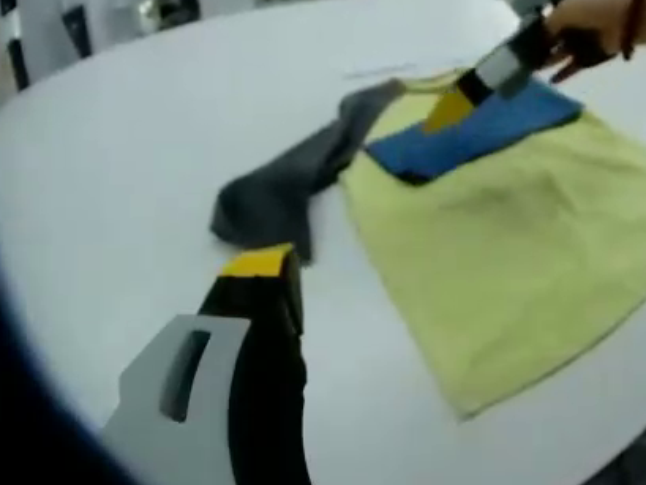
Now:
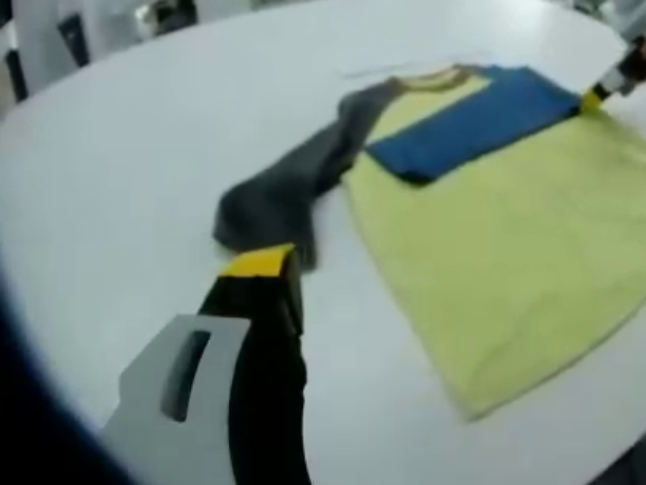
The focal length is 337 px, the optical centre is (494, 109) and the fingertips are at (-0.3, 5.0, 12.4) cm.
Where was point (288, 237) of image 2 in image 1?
[287, 236]
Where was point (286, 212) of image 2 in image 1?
[284, 209]
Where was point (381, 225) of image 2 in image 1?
[378, 223]
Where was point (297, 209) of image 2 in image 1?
[295, 205]
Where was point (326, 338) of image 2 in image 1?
[323, 333]
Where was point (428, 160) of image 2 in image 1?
[426, 160]
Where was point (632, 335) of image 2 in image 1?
[627, 338]
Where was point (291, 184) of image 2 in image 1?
[290, 180]
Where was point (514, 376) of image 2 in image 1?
[510, 374]
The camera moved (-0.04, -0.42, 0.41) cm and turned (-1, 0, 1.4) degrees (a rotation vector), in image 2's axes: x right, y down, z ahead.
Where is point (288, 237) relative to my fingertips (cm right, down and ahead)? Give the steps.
In image 1: (287, 236)
Lens distortion: too large to triangulate
Depth by eye: about 23.2 cm
Right of the camera: about -17.6 cm
Down from the camera: about 10.9 cm
Offset = (right, down, depth) - fingertips = (-17.6, 10.9, 23.2) - (-0.3, 5.0, 12.4) = (-17.3, 5.9, 10.8) cm
Between the fingers? no
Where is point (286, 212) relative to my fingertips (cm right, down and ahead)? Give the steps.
In image 1: (284, 209)
Lens distortion: too large to triangulate
Depth by eye: about 25.5 cm
Right of the camera: about -19.0 cm
Down from the camera: about 9.4 cm
Offset = (right, down, depth) - fingertips = (-19.0, 9.4, 25.5) - (-0.3, 5.0, 12.4) = (-18.7, 4.4, 13.1) cm
Between the fingers? no
